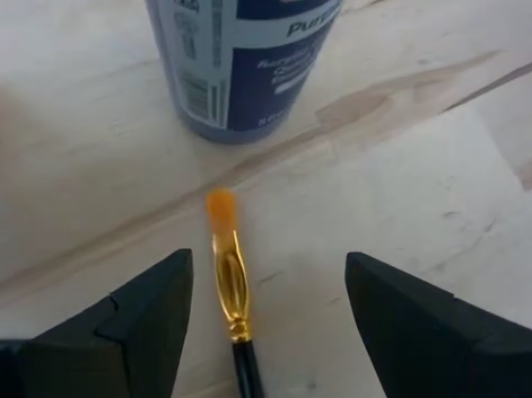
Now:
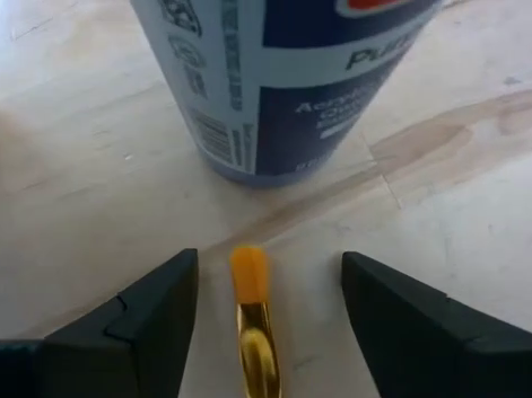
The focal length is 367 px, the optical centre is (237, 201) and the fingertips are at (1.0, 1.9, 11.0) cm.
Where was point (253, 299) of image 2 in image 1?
[226, 231]
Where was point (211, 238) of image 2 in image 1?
[190, 186]
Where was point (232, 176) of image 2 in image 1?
[207, 134]
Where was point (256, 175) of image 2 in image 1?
[227, 129]
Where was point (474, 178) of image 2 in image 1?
[396, 136]
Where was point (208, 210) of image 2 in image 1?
[186, 164]
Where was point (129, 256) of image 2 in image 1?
[120, 203]
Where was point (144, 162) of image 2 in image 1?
[131, 126]
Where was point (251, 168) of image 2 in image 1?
[223, 122]
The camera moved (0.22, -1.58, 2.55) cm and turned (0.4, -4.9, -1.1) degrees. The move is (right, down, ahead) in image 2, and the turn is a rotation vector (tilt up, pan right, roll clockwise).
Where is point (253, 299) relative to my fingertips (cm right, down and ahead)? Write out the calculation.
Same point in image 1: (226, 231)
Lens distortion: small
With the camera's turn undone = (226, 231) rotated by (-0.4, 4.9, 1.1) degrees = (257, 234)
Shift in y = 234 − 299 = -65 px
Pixels from centre = 234 − 201 = 33 px
Depth = (focal length × move down − pixels from centre × move ahead) ÷ shift = (367 × (-1.58) − 33 × 2.55) ÷ (-65) = (-579.86 − 84.15) ÷ (-65) = -664.01 ÷ (-65) = 10.2 cm
Right of the camera = (x − centre x) × depth ÷ focal length = (253 − 237) × 10.2 ÷ 367 = 0.4 cm
Down from the camera = (y − centre y) × depth ÷ focal length = (299 − 201) × 10.2 ÷ 367 = 2.7 cm
Offset = (right, down, depth) − fingertips = (0.4, 2.7, 10.2) − (1.0, 1.9, 11.0) = (-0.6, 0.8, -0.8) cm
Between the fingers? yes
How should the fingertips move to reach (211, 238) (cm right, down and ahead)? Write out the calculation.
Same point in image 1: (190, 186)
Lens distortion: small
With the camera's turn undone = (190, 186) rotated by (-0.4, 4.9, 1.1) degrees = (222, 188)
Shift in y = 188 − 238 = -50 px
Pixels from centre = 188 − 201 = -13 px
Depth = (focal length × move down − pixels from centre × move ahead) ÷ shift = (367 × (-1.58) − (-13) × 2.55) ÷ (-50) = (-579.86 − (-33.15)) ÷ (-50) = -546.71 ÷ (-50) = 10.9 cm
Right of the camera = (x − centre x) × depth ÷ focal length = (211 − 237) × 10.9 ÷ 367 = -0.8 cm
Down from the camera = (y − centre y) × depth ÷ focal length = (238 − 201) × 10.9 ÷ 367 = 1.1 cm
Offset = (right, down, depth) − fingertips = (-0.8, 1.1, 10.9) − (1.0, 1.9, 11.0) = (-1.8, -0.8, -0.1) cm
Between the fingers? yes
